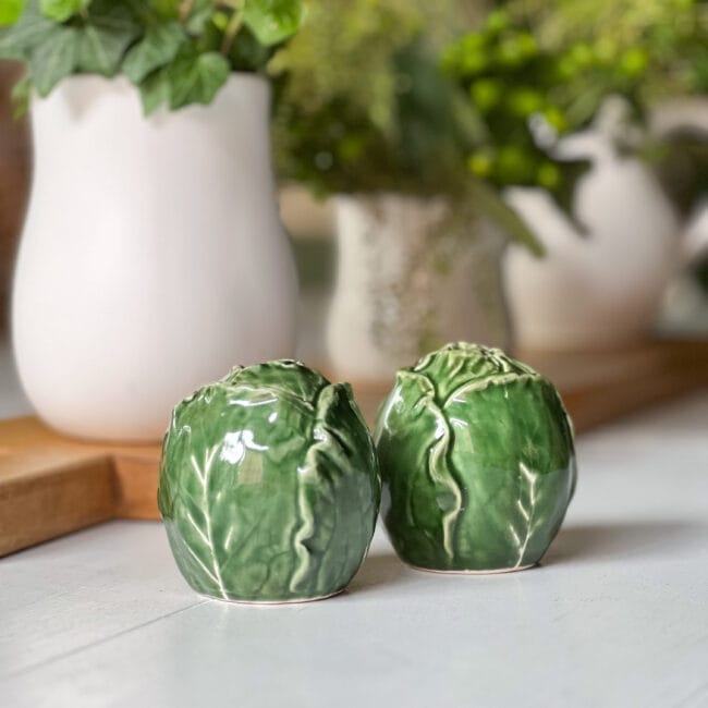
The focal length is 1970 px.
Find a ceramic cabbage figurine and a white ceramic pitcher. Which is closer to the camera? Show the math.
Ceramic cabbage figurine: pixel (269, 485), depth ≈ 61.0 cm
White ceramic pitcher: pixel (146, 254), depth ≈ 76.7 cm
Depths: 61.0 < 76.7
Answer: ceramic cabbage figurine
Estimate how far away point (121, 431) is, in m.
0.776
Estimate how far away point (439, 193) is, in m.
0.943
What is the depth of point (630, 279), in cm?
108.8
